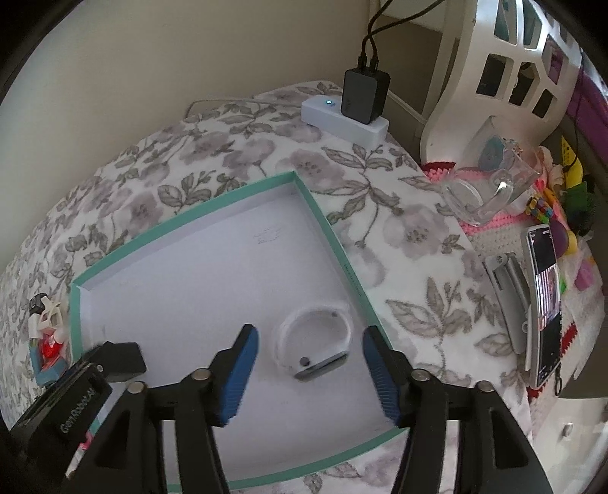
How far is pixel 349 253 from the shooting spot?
20.4 cm

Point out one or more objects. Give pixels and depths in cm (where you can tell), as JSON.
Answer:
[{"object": "white power strip", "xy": [344, 121], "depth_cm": 24.6}, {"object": "floral blanket", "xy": [399, 243], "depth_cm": 20.6}, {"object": "white band", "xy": [315, 342]}, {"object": "phone", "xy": [545, 304]}, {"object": "white basket", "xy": [505, 64]}, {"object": "black charger", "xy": [364, 95], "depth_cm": 20.2}]

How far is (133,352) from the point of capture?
0.16m

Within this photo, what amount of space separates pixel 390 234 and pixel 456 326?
10.6 centimetres

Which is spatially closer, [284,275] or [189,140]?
[284,275]

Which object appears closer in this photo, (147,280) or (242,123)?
(147,280)

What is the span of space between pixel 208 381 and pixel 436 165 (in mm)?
326

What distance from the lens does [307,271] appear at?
0.20 m

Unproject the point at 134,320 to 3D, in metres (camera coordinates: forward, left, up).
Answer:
(0.181, 0.173, -0.053)

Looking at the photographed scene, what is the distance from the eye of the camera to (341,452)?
13.7 centimetres

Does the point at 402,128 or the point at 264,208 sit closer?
the point at 264,208

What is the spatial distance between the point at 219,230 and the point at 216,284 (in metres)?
0.06

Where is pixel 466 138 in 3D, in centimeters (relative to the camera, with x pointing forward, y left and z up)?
(23.6, -22.3, 18.3)

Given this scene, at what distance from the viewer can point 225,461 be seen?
13.4 cm

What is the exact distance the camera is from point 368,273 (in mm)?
196

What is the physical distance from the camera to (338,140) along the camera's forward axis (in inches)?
10.49

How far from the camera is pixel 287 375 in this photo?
16.4 cm

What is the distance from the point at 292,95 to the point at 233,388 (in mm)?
418
